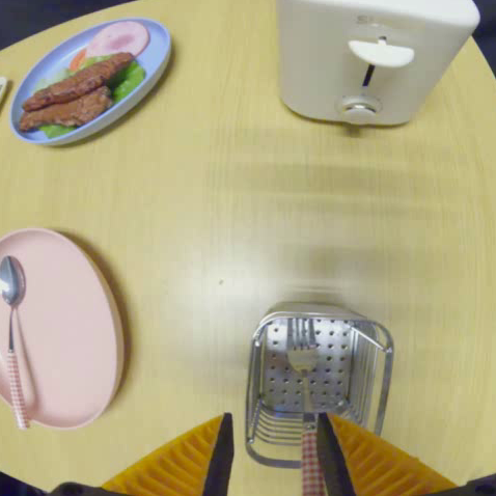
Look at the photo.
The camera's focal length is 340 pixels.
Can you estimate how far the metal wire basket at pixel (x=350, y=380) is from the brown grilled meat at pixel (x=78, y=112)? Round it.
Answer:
approx 37 centimeters
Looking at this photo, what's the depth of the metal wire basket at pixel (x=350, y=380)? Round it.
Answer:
Looks like 26 centimeters.
